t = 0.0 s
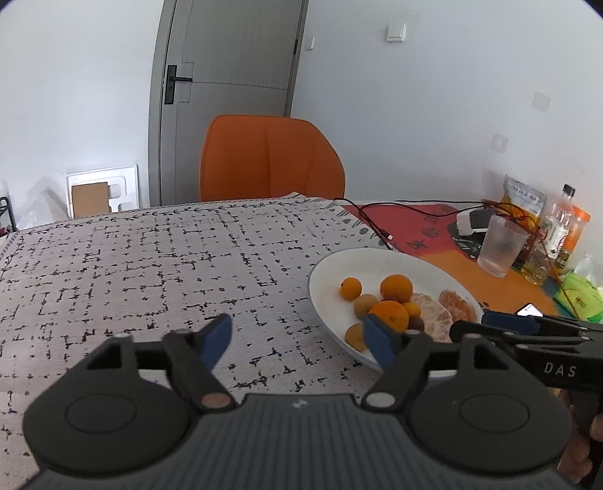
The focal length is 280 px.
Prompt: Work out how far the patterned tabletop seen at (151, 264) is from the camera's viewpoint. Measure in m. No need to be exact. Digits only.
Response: 0.31

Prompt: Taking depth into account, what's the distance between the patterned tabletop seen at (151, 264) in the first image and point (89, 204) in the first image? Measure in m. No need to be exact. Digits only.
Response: 1.44

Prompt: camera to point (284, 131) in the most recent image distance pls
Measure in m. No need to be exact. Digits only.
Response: 0.82

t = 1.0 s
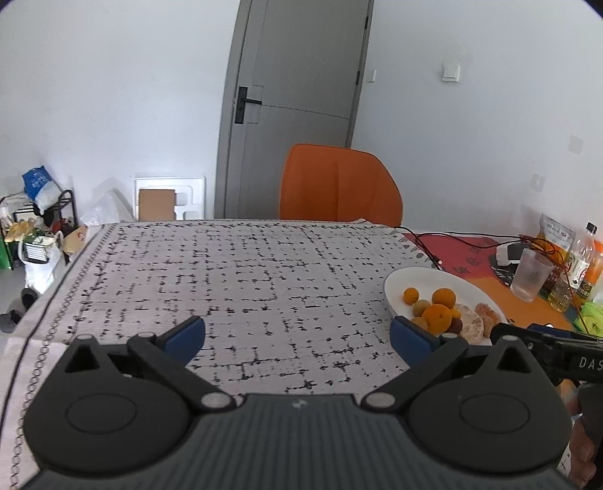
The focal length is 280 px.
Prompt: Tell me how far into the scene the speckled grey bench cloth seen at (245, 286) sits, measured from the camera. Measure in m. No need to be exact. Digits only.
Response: 0.38

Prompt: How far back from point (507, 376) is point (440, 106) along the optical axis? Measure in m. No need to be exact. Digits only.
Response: 0.98

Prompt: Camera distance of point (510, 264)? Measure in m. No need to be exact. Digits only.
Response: 0.61

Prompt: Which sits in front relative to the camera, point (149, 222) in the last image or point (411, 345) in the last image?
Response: point (411, 345) in the last image

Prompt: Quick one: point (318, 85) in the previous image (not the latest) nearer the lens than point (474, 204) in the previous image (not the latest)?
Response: no

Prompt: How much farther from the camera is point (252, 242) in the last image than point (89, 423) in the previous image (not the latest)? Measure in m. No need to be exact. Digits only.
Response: 0.47

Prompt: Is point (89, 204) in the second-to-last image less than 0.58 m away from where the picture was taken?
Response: no

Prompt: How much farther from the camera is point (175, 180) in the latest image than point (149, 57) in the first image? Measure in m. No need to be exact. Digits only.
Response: 0.49

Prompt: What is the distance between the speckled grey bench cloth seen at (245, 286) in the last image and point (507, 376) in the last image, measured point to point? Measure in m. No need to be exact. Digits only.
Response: 0.35

